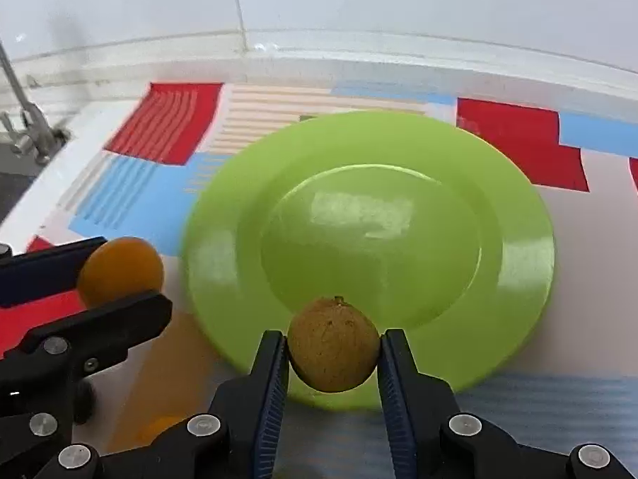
Q1. Compared to the small orange fruit at x=123, y=267, does the green plate at x=395, y=213 lie to the left or the right in this wrist-camera image?
A1. right

Q2. quick one: does the brownish-yellow fruit at x=332, y=340 move right or left to get to the small orange fruit at x=123, y=267?
A2. left

Q3. Starting from the green plate at x=395, y=213, which way in the image do you go to reach the brownish-yellow fruit at x=332, y=340: up or down?
A3. down

Q4. Ignoring left and right, is the small orange fruit at x=123, y=267 up or down from the brownish-yellow fruit at x=332, y=340 in the picture?
A4. up

Q5. Would carrying the green plate at x=395, y=213 to the small orange fruit at x=123, y=267 move it farther from the camera or closer to the camera?
A5. closer

Q6. Which is it for the small orange fruit at x=123, y=267 to reach the brownish-yellow fruit at x=332, y=340: farther from the camera, or closer to it?
A6. closer

